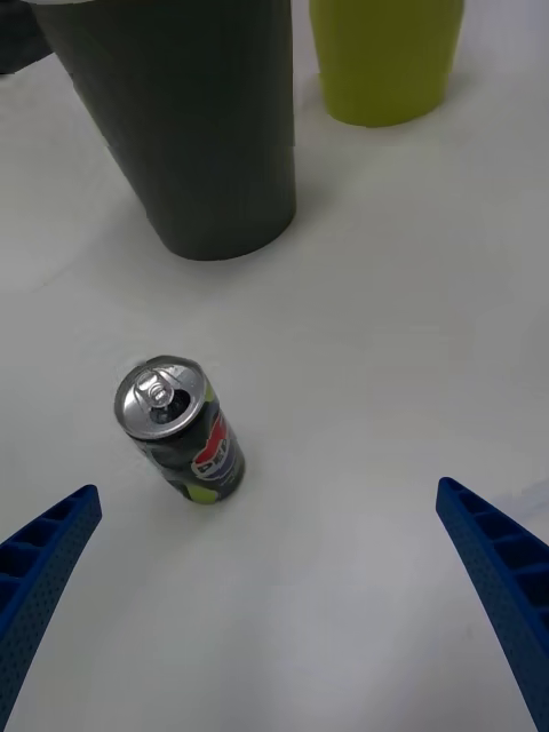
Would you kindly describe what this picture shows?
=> The picture shows a small dark soda can on a white surface between two blue gripper fingers, with a dark container and a yellow-green container behind it.
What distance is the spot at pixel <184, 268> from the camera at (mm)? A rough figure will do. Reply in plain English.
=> I'd estimate 458 millimetres.
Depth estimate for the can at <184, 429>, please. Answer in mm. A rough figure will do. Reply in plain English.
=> 232 millimetres from the camera.
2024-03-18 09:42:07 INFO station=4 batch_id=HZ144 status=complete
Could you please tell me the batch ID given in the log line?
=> The batch ID is HZ144.
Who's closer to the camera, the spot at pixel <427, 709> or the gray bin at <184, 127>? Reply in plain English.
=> The spot at pixel <427, 709> is closer.
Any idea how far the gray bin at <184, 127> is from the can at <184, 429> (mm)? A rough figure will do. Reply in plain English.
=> The distance is about 241 millimetres.
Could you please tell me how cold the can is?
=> I'm sorry, but I can't tell the can's temperature from a photo.
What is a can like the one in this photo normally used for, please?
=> It is normally used for holding a drink.
